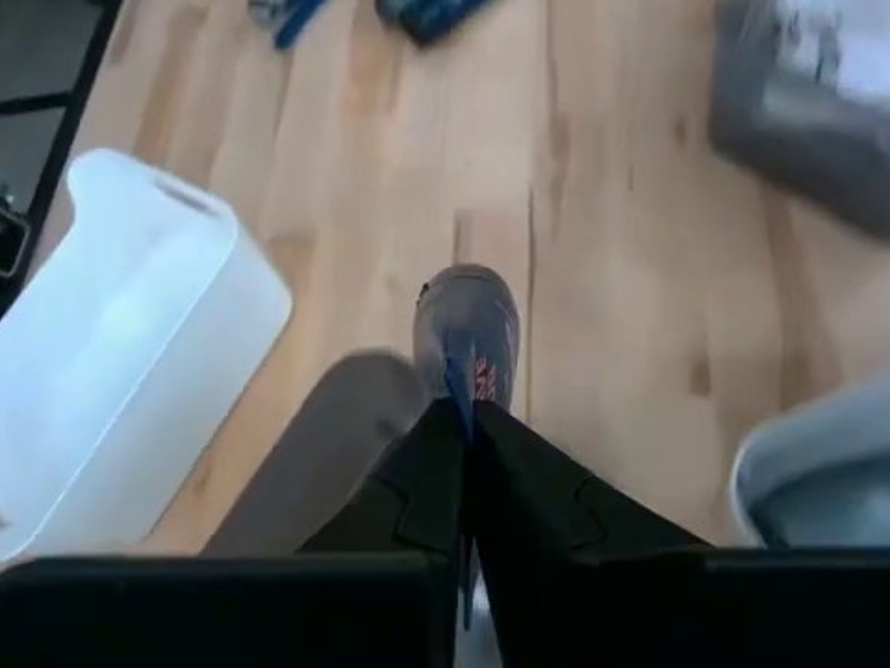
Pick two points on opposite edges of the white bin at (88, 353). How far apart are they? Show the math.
True span ≈ 14.1 cm
Edge pixels: (10, 309), (197, 458)
Span in the image = √((197 - 10)² + (458 - 309)²) = 239 px
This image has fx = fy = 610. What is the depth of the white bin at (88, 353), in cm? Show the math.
Depth = focal length × true span / span in the image = 610 × 14.1 / 239 = 36.0 cm
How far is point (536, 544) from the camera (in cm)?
6.6
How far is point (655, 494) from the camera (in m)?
0.276
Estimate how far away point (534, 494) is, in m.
0.070
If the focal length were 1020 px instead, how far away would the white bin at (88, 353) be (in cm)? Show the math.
Depth = focal length × true span / span in the image = 1020 × 14.1 / 239 = 60.2 cm
